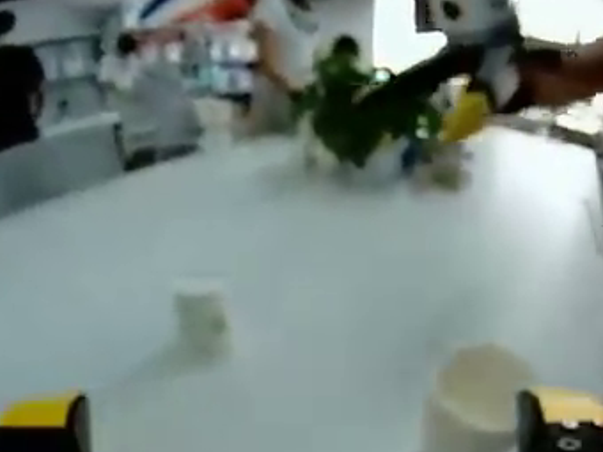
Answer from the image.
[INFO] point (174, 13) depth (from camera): 470cm.
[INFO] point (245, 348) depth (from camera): 39cm.
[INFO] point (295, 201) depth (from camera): 79cm.
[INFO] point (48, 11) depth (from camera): 341cm.
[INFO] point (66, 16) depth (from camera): 362cm.
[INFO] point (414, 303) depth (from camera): 45cm.
